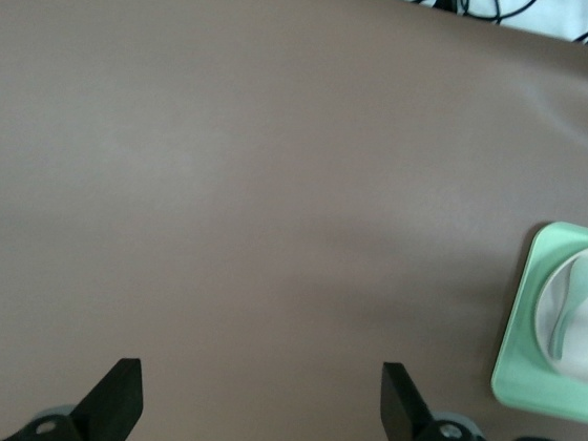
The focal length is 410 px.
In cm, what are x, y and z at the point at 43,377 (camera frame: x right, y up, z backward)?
(-33.6, -21.0, -53.0)

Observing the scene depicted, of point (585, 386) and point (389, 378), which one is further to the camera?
point (585, 386)

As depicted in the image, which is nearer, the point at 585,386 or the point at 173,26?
the point at 173,26

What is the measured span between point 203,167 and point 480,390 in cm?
49.7

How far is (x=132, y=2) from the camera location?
51.3cm

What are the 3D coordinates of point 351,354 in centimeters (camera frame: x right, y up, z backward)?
(7.9, -18.5, -55.9)

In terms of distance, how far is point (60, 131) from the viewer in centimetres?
51.6

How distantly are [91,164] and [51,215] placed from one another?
85mm

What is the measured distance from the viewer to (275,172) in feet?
1.765

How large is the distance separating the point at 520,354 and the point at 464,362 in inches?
3.08

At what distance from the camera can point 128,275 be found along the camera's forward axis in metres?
0.531

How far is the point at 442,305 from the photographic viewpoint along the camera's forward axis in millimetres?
565

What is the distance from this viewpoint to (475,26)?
54.5 centimetres

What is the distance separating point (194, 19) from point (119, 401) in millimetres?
507

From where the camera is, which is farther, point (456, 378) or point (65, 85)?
point (456, 378)

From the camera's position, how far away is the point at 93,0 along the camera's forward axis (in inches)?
20.08

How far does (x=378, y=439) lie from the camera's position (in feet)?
1.865
